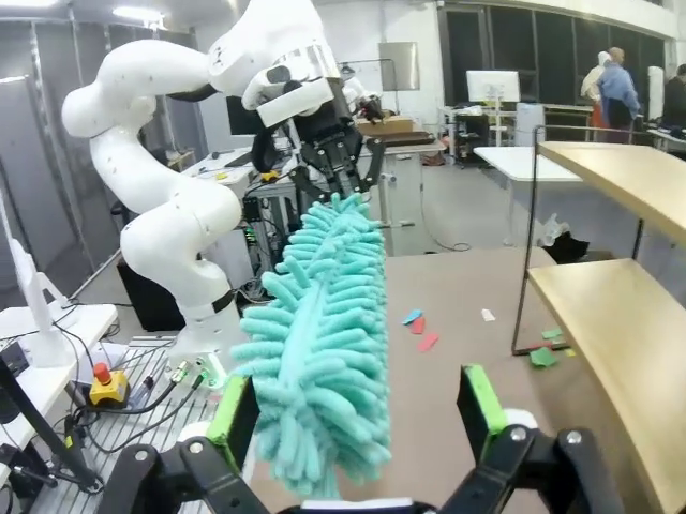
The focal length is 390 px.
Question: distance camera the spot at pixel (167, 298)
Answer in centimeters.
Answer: I'd say 214.5 cm.

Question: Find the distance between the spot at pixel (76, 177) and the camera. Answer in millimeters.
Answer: 3132 mm.

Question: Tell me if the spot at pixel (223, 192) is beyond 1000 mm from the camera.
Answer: Nope

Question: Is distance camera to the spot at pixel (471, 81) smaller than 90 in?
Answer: Nope

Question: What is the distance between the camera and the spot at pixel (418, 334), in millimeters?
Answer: That's 667 mm.

